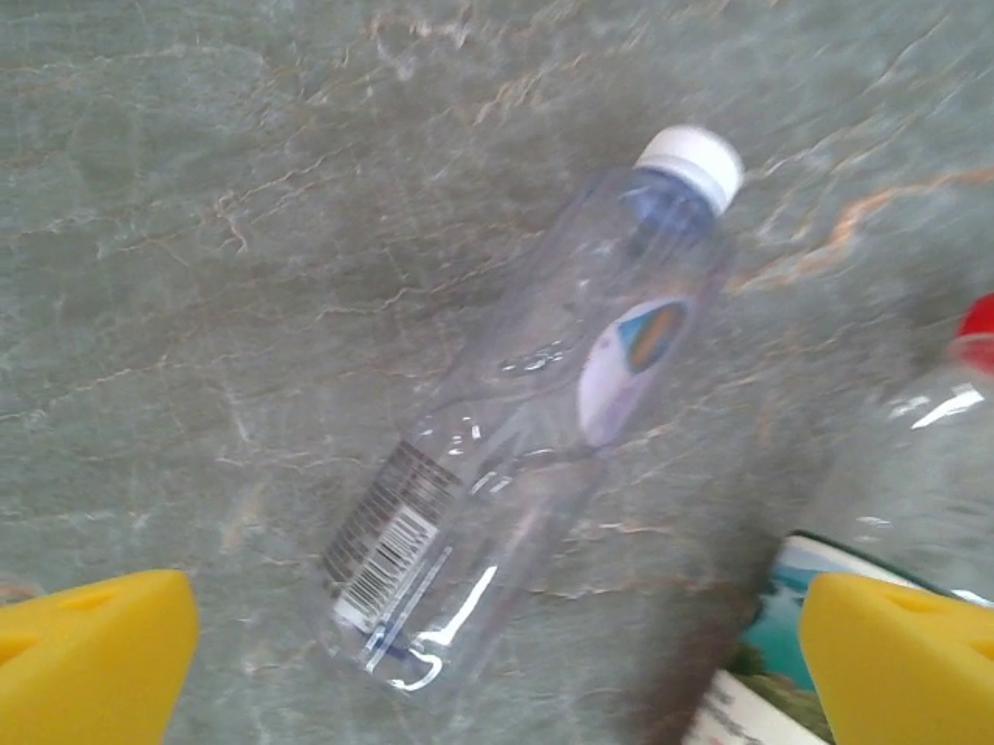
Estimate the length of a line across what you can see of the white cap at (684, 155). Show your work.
Physical size ≈ 3.0 cm
Endpoints: (654, 137), (738, 187)
Size in the image = sqrt((738 - 654)^2 + (187 - 137)^2) = 98 px
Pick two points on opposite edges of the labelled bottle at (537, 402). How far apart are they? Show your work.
Physical size ≈ 17.7 cm
Endpoints: (362, 669), (712, 136)
Size in the image = sqrt((712 - 362)^2 + (669 - 136)^2) = 638 px
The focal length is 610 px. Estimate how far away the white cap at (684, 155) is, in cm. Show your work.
Depth = focal length * physical size / size in the image = 610 * 3.0 / 98 = 18.7 cm
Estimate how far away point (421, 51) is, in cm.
22.7
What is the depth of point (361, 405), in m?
0.207
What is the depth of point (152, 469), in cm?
20.0
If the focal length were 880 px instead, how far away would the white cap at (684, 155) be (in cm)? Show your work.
Depth = focal length * physical size / size in the image = 880 * 3.0 / 98 = 26.9 cm
